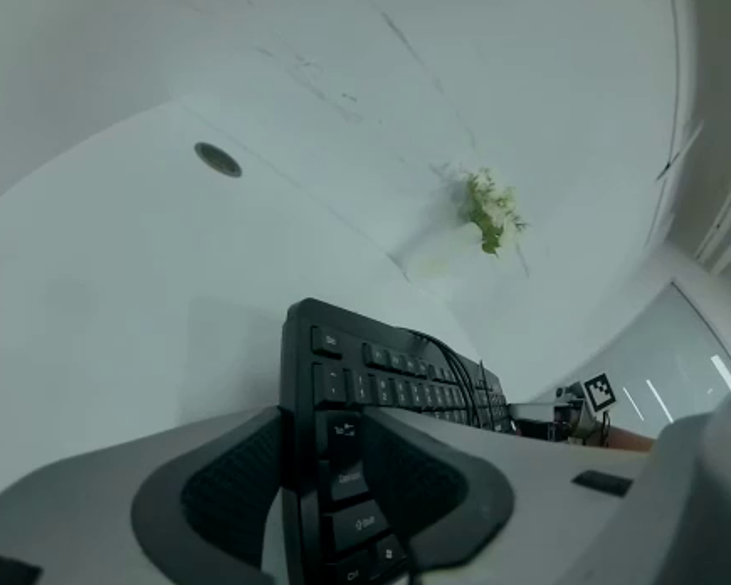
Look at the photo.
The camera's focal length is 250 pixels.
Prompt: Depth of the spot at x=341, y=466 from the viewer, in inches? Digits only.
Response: 4.2

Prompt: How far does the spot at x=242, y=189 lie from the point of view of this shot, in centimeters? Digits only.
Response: 26.3

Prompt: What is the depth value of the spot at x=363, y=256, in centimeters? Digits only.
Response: 46.8

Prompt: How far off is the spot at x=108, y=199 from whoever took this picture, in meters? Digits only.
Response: 0.113

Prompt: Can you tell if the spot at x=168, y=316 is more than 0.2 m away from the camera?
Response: No

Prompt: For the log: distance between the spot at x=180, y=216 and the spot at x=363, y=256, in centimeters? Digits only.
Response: 33.6

